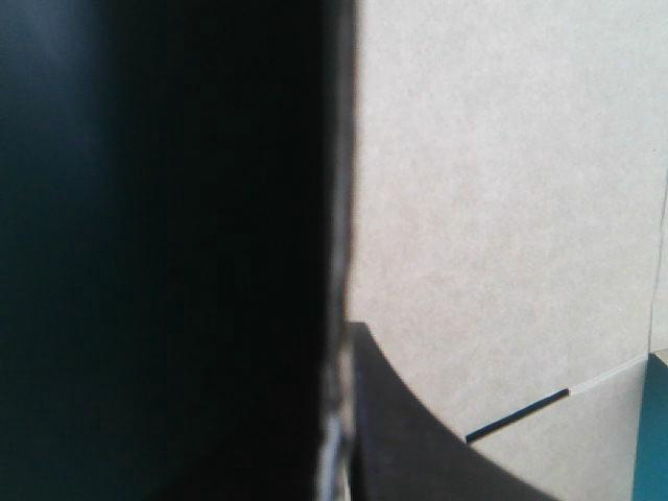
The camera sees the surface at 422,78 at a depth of 6.5 inches.
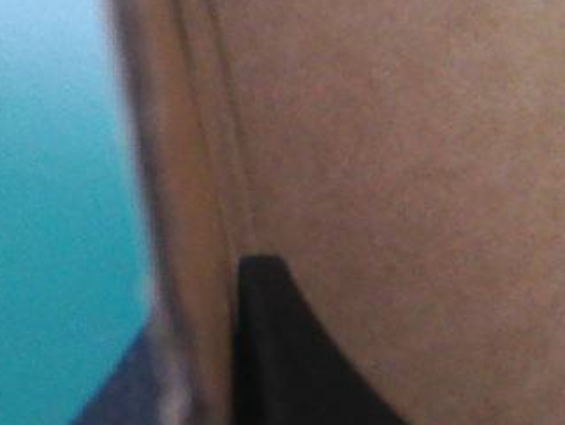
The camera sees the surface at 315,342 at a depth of 3.7 inches.
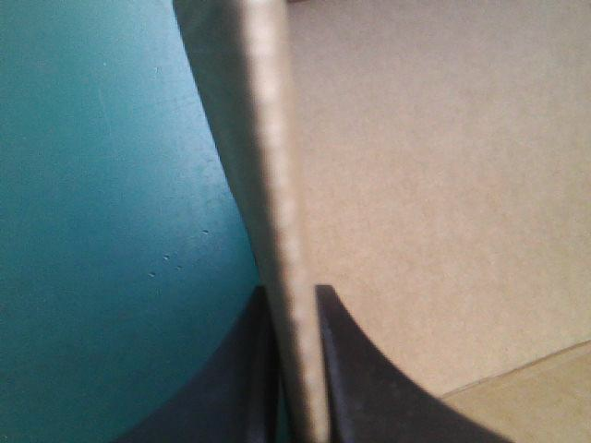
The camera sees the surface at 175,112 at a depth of 12.3 inches.
